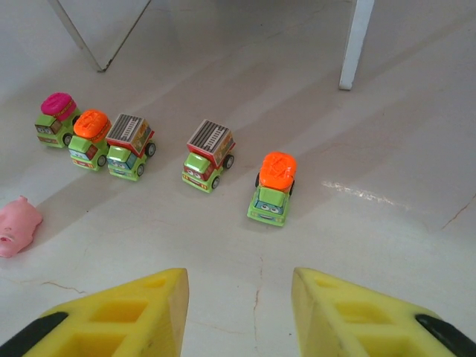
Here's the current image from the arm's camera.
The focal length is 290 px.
The separation between the fingertips and the rounded pink plastic pig measures 23.1cm.
The straight-line distance between the gripper tips and the orange-topped toy at (268,207) is 12.2cm.
